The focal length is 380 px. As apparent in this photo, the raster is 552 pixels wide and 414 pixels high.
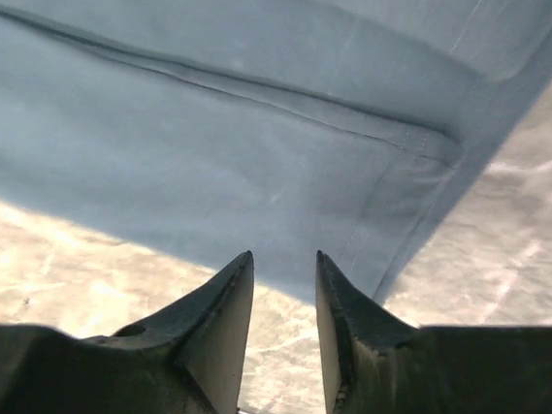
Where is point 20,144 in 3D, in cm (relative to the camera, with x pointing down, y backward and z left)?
(-3.0, -18.9, 12.2)

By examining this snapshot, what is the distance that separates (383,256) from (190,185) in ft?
0.32

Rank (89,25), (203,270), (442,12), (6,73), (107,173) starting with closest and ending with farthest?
(442,12) < (89,25) < (6,73) < (107,173) < (203,270)

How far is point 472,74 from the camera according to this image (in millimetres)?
121

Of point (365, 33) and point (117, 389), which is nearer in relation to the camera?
point (117, 389)

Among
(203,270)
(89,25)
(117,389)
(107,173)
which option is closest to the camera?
(117,389)

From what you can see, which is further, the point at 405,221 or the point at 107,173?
the point at 107,173

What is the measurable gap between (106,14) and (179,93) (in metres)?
0.04

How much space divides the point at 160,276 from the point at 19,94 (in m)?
0.12

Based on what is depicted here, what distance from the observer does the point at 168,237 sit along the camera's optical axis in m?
0.21

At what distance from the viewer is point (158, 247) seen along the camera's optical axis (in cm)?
21.9

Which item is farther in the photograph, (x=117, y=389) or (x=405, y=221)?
(x=405, y=221)

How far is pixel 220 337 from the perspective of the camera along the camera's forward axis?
0.09m

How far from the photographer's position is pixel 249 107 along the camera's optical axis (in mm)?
148

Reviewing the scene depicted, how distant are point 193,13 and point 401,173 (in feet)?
0.31

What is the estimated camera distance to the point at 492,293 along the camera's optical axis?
0.604 ft

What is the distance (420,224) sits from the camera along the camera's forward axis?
0.17 meters

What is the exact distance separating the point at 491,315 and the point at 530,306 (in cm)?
1.9

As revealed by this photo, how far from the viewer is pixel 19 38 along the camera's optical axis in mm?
151

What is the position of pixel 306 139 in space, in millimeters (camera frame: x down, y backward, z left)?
(-27, -151, -12)

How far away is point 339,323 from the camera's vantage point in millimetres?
81

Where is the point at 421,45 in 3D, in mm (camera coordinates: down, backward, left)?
(-51, -119, -46)

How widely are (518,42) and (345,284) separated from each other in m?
0.09
